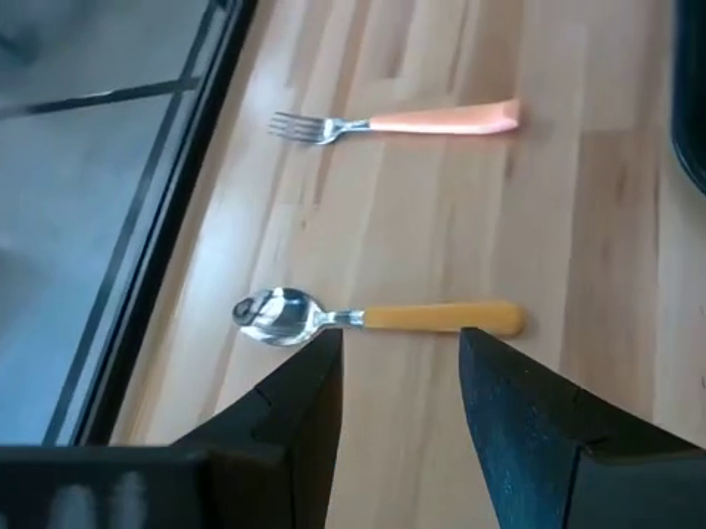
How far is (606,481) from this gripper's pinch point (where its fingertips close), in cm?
5.9

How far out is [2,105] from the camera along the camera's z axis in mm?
2869

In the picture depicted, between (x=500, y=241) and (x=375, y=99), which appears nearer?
(x=500, y=241)

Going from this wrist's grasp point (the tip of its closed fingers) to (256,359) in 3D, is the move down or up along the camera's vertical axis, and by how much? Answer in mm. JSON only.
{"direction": "down", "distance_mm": 48}

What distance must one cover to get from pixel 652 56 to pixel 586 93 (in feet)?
0.14

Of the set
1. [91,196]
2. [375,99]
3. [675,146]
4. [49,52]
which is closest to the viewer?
[675,146]

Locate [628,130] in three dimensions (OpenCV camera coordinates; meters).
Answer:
(0.165, -0.080, 0.279)

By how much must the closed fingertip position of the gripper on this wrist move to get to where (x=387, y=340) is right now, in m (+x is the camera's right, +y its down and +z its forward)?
(0.009, 0.028, 0.193)

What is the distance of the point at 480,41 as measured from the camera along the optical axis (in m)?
0.35

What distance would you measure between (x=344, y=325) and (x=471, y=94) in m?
0.19

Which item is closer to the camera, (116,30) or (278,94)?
(278,94)

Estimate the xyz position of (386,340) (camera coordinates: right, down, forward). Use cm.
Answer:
(2.1, 4.8, 30.2)

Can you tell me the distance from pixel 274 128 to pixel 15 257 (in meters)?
2.34

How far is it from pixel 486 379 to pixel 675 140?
23.3cm

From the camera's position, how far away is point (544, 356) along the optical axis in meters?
0.26

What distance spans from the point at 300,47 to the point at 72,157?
229.6cm

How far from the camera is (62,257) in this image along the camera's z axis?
2.06 m

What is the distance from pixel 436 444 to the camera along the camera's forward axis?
0.27 meters

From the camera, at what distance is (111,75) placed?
7.945ft

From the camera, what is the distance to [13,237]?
229.3 cm

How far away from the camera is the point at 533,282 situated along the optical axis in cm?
27.3

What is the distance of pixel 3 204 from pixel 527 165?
2865 mm

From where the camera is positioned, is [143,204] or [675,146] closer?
[675,146]

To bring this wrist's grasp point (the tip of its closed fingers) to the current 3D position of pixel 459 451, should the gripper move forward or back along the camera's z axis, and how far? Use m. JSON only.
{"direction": "forward", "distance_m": 0.150}

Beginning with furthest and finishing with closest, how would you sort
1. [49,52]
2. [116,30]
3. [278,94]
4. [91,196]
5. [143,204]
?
[49,52] → [116,30] → [91,196] → [143,204] → [278,94]

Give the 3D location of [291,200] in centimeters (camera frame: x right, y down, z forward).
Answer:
(-4.8, -5.1, 38.1)

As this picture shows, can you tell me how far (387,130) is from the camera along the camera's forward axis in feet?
1.17
